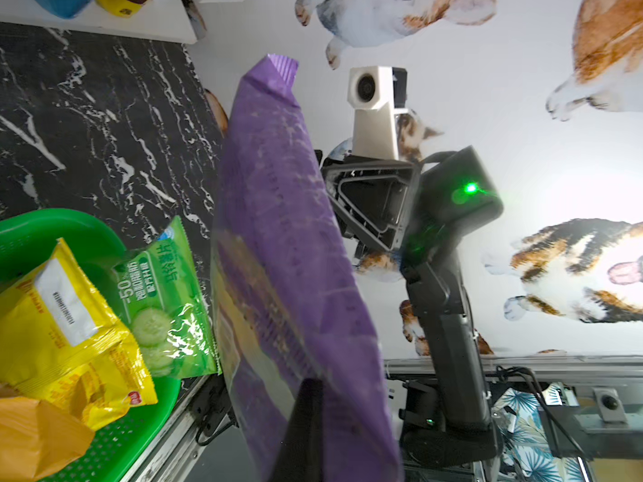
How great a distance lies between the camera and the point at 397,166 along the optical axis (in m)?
0.24

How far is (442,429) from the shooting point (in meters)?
0.41

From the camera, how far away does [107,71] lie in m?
0.48

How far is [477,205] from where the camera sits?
316mm

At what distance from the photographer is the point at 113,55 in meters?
0.49

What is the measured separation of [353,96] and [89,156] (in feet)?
1.31

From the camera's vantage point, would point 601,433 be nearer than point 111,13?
No

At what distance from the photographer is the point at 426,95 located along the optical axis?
55.6cm

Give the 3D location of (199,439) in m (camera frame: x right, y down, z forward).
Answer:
(-0.201, 0.306, 0.524)

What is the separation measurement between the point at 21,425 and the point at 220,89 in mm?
687

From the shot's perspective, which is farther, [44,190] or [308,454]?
[44,190]

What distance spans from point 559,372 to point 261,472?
2.473ft

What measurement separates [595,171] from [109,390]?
2.388 ft

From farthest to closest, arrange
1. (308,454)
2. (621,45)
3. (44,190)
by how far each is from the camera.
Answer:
(621,45) → (44,190) → (308,454)

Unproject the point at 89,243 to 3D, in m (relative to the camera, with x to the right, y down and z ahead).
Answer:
(-0.269, 0.002, 0.355)

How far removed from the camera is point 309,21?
58.1cm

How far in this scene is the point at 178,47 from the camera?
2.026 feet

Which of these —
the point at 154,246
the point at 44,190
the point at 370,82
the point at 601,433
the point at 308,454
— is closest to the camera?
the point at 308,454

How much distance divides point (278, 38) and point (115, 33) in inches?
11.48

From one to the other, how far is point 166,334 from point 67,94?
0.37 meters

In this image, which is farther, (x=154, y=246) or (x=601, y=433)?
(x=601, y=433)

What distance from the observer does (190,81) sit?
628mm

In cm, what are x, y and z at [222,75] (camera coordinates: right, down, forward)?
(-23.1, -36.3, 69.2)
